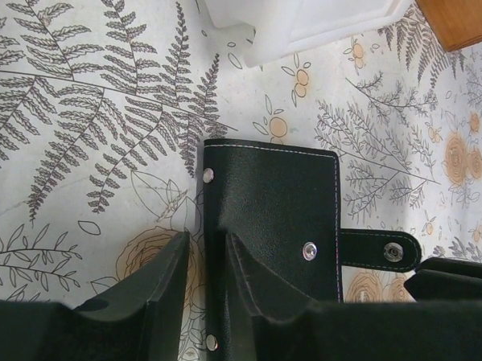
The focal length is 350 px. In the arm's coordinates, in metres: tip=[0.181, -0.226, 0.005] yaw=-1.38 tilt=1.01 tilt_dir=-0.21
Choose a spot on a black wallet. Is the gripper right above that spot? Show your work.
Black wallet: pixel (273, 182)
Where the gripper would land: (206, 239)
Error right in the image ≈ 0.033 m
Error up in the image ≈ 0.026 m
Image right, in the arm's axes = (cos(yaw), sin(yaw)) = (cos(-1.38), sin(-1.38)) = (0.190, -0.982)
Image up, in the arm's axes = (-sin(yaw), cos(yaw)) = (0.982, 0.190)
Move = error right × image right + error up × image up = 0.033 × (0.190, -0.982) + 0.026 × (0.982, 0.190) = (0.032, -0.027) m
New position = tip + move = (0.181, -0.226) + (0.032, -0.027) = (0.213, -0.253) m
Distance to move = √(0.032² + (-0.027)²) = 0.042 m
Lined up (within 0.02 m)? 0.042 ≥ 0.02, so no
